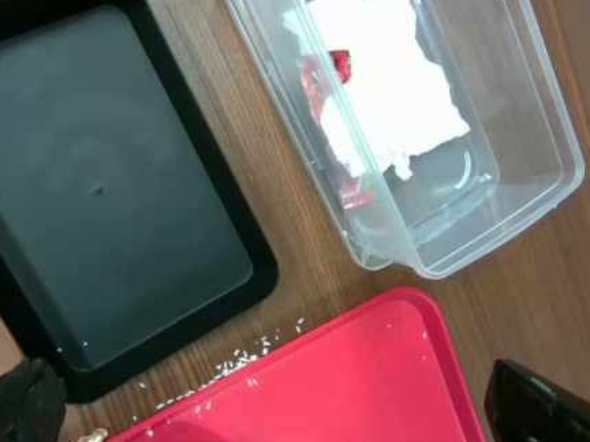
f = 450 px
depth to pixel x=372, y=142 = 16 in.
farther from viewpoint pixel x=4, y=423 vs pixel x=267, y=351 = Pixel x=267, y=351.
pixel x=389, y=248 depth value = 15 in.
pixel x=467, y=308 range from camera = 18 in.
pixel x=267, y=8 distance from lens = 14 in.
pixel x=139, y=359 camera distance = 14 in.
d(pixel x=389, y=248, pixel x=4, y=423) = 14 in.
